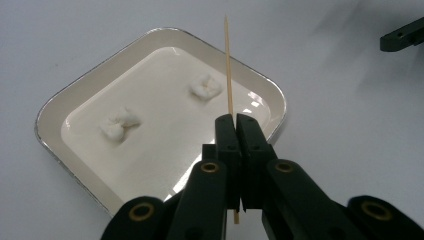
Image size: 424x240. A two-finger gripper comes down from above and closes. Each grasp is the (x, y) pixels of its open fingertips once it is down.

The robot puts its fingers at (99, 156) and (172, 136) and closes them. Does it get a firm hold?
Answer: No

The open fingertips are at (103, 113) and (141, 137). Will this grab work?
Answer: Yes

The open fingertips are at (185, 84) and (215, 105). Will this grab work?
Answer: Yes

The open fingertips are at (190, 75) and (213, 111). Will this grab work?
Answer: Yes

